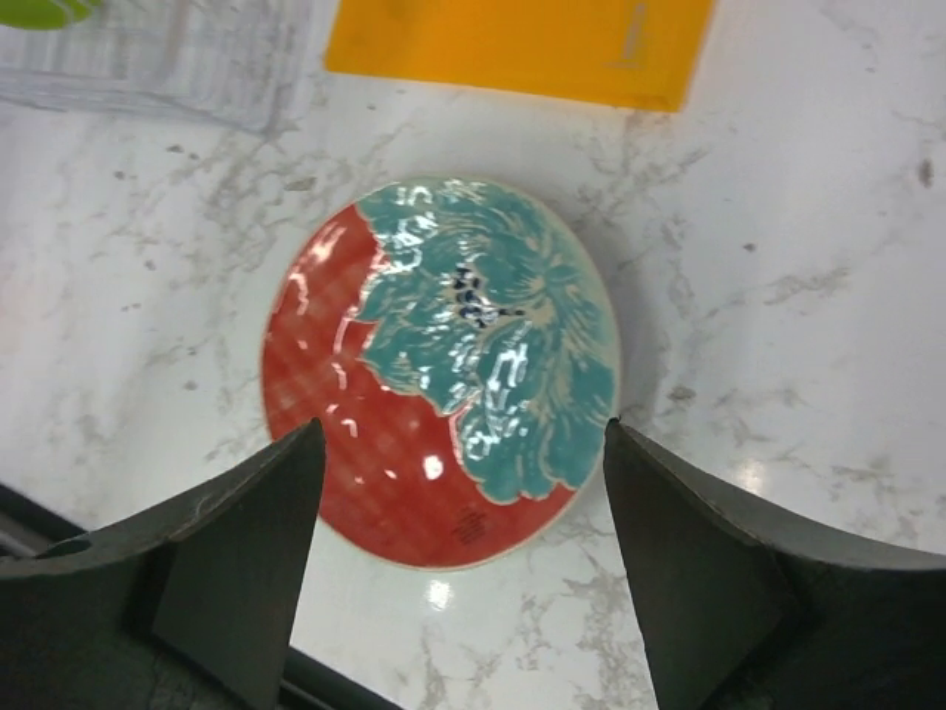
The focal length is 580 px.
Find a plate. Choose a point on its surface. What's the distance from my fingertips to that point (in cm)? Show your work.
Where the fingertips would meet: at (462, 437), depth ~ 14.9 cm
Plate: at (445, 332), depth ~ 33.0 cm
Ahead = object depth - fingertip depth = 33.0 - 14.9 = 18.1 cm
Right of the fingertips ~ -1.2 cm
Down from the fingertips ~ -3.5 cm
Straight-line distance = sqrt(ahead**2 + right**2 + down**2) = sqrt(18.1**2 + (-1.2)**2 + (-3.5)**2) = 18.5 cm
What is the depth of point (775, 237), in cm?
28.9
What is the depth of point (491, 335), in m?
0.319
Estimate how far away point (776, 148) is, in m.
0.291
